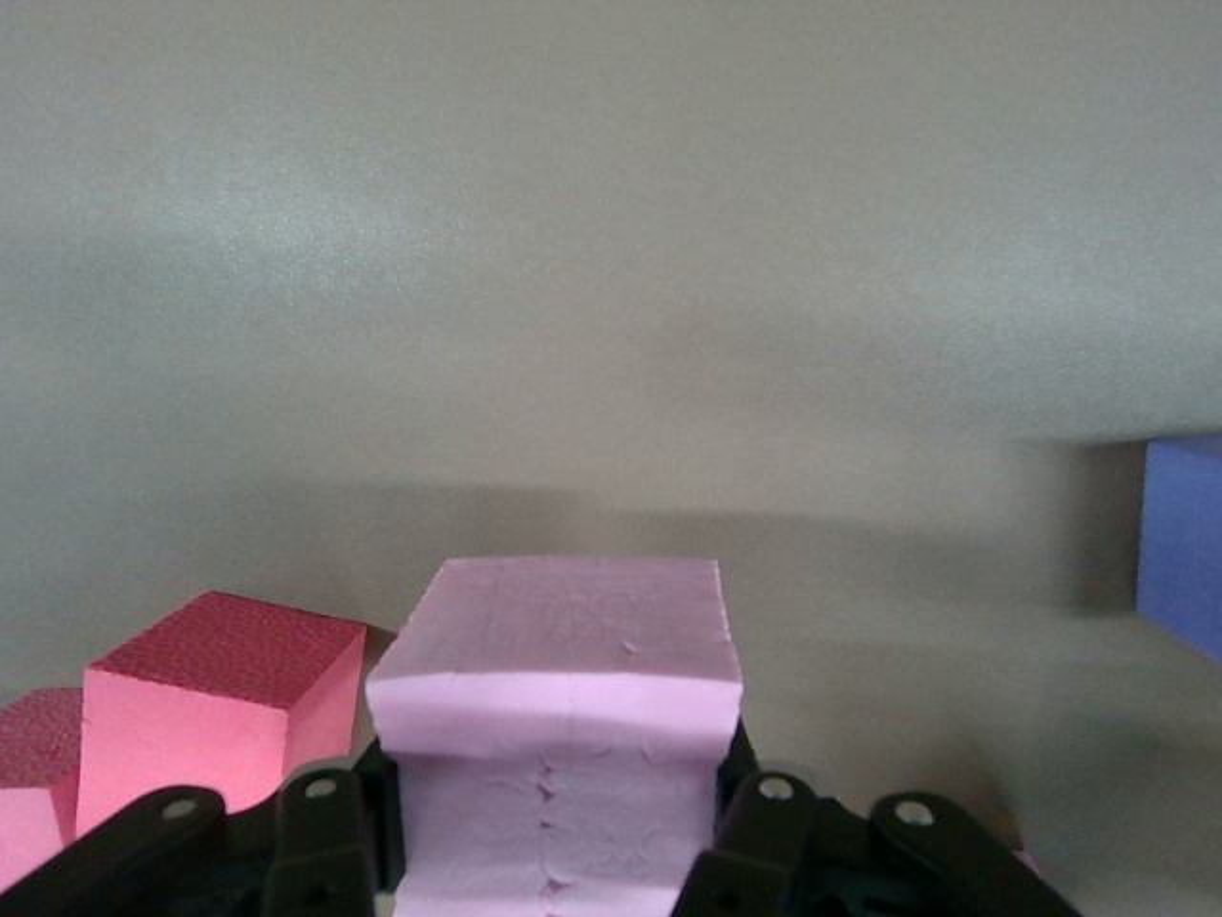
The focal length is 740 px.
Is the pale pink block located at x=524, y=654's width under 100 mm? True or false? true
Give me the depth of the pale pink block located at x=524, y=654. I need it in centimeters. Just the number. 12.7
